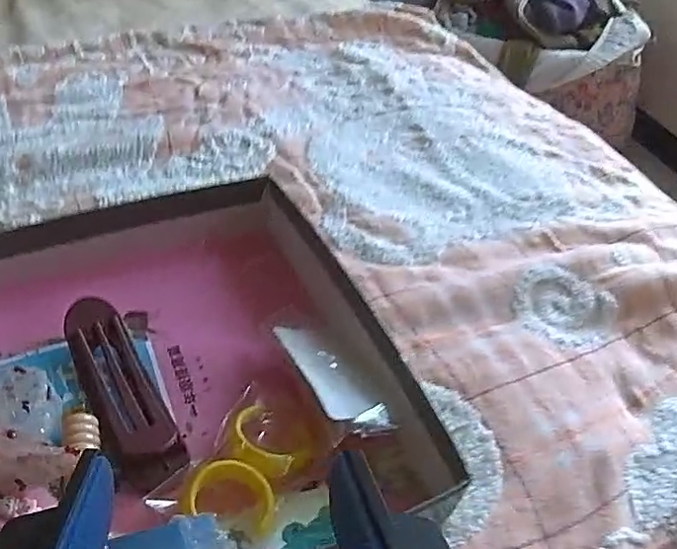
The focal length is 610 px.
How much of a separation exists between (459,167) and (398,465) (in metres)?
0.283

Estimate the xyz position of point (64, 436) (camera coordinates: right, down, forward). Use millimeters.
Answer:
(-117, 70, 237)

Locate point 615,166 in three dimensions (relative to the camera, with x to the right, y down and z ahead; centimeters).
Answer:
(25.9, -10.1, 51.7)

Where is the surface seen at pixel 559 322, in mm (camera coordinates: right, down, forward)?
(136, 27, 353)

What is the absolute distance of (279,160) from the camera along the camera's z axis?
1.496 feet

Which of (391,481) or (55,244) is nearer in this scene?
(391,481)

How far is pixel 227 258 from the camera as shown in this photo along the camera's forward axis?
358 millimetres

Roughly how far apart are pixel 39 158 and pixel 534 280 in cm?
36.5

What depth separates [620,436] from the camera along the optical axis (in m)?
0.298

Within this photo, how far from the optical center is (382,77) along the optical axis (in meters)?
0.593

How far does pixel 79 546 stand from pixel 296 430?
18.4 centimetres

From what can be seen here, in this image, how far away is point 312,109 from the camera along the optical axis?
21.00 inches

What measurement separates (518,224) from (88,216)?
28.7 cm

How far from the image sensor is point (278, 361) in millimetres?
300

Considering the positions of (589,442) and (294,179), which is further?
(294,179)

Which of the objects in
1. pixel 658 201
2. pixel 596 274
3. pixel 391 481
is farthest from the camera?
pixel 658 201

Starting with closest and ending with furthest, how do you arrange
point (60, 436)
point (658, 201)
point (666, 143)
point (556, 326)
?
point (60, 436) → point (556, 326) → point (658, 201) → point (666, 143)

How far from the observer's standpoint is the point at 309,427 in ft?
0.879

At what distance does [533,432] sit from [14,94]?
20.89 inches

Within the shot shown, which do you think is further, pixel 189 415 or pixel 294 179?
pixel 294 179

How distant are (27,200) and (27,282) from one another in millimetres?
97

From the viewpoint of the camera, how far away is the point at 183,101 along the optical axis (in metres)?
0.523

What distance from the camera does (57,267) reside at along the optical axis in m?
0.329
